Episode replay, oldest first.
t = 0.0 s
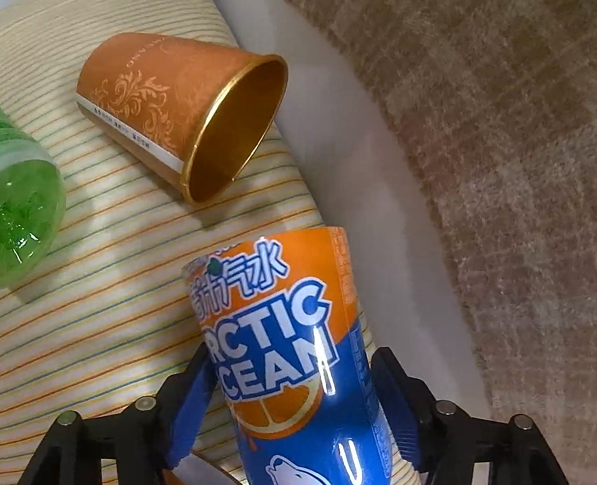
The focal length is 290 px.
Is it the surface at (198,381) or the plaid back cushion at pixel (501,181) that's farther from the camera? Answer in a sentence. Of the surface at (198,381) and the plaid back cushion at pixel (501,181), the camera is farther from the surface at (198,381).
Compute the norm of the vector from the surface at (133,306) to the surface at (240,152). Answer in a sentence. The direct distance between the surface at (133,306) and the surface at (240,152) works out to 8.5 centimeters.
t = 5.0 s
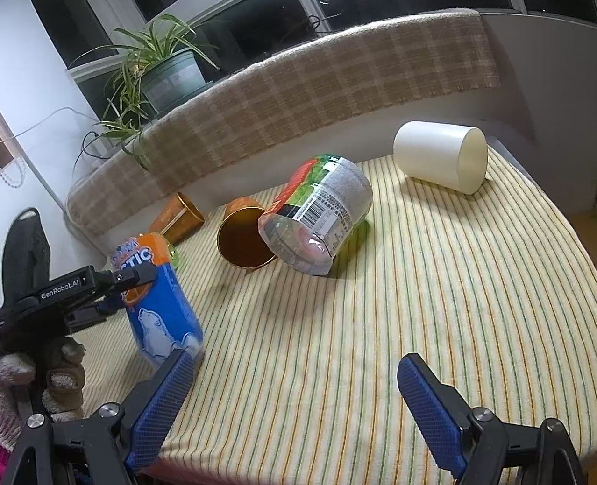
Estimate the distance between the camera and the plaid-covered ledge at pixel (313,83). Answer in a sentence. The distance between the lens and the plaid-covered ledge at pixel (313,83) is 36.2 centimeters.
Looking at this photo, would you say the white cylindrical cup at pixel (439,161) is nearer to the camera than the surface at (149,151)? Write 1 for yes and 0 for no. 1
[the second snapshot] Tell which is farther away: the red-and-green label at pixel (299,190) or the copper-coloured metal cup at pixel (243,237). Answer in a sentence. Comparing the red-and-green label at pixel (299,190) with the copper-coloured metal cup at pixel (243,237), the object at greater depth is the copper-coloured metal cup.
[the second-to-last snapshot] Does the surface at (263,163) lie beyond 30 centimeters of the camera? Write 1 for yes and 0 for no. 0
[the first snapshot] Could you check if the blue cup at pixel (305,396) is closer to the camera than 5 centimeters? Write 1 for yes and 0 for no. 0
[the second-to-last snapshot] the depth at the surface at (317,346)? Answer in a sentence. The distance from the camera to the surface at (317,346) comes out to 8.0 centimeters.
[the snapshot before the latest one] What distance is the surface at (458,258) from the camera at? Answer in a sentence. The distance between the lens and the surface at (458,258) is 8.9 centimeters.
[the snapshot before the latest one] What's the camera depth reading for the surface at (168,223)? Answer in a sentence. The camera is separated from the surface at (168,223) by 11.8 centimeters.
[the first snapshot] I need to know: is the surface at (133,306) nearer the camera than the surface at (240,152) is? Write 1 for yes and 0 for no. 1
